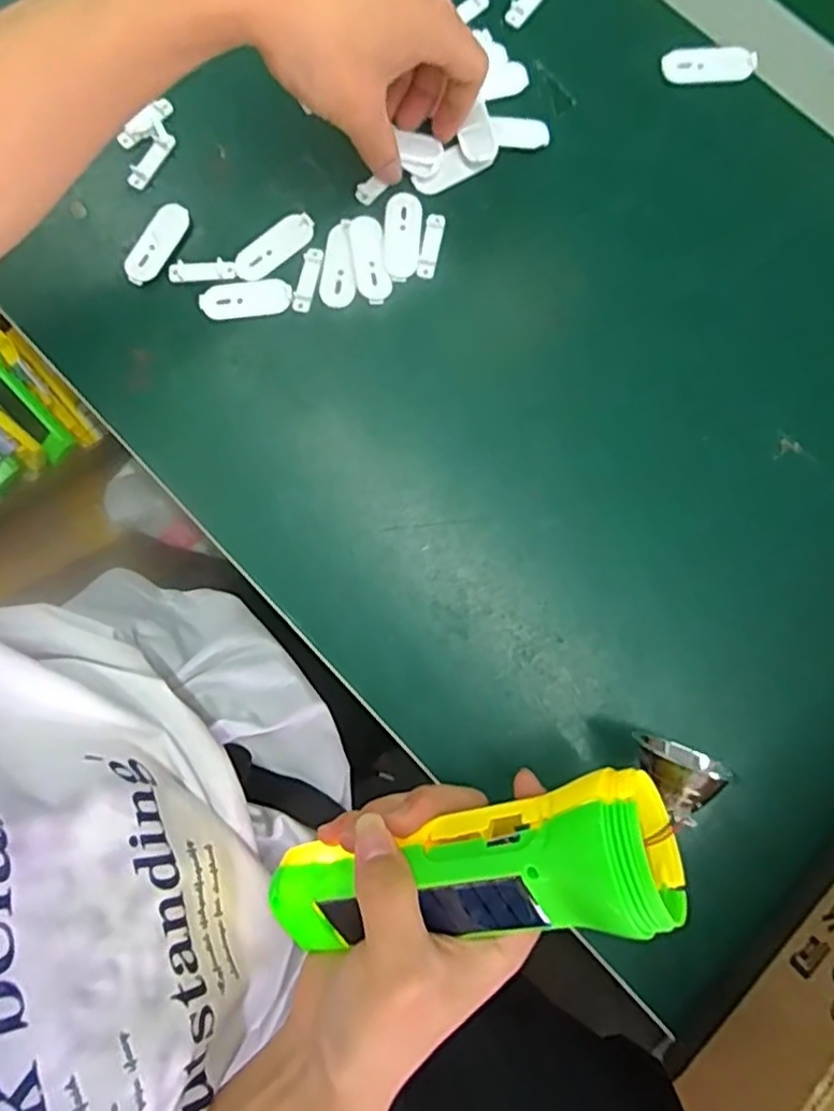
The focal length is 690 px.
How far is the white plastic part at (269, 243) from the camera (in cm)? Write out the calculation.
Edges: (237, 276), (311, 219)
True size ≈ 5.2 cm
Size in the image = √((311 - 237)² + (276 - 219)²) = 93 px
Distance = focal length × true size / size in the image = 690 × 5.2 / 93 = 38.6 cm
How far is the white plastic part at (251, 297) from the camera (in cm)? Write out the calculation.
Edges: (198, 305), (292, 295)
True size ≈ 5.1 cm
Size in the image = √((292 - 198)² + (305 - 295)²) = 95 px
Distance = focal length × true size / size in the image = 690 × 5.1 / 95 = 37.0 cm
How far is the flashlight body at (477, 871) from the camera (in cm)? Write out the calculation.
Edges: (273, 873), (682, 858)
True size ≈ 15.9 cm
Size in the image = √((682 - 273)² + (873 - 858)²) = 409 px
Distance = focal length × true size / size in the image = 690 × 15.9 / 409 = 26.8 cm
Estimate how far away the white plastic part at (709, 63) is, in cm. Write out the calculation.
Edges: (660, 68), (757, 63)
True size ≈ 5.4 cm
Size in the image = √((757 - 660)² + (68 - 63)²) = 97 px
Distance = focal length × true size / size in the image = 690 × 5.4 / 97 = 38.4 cm
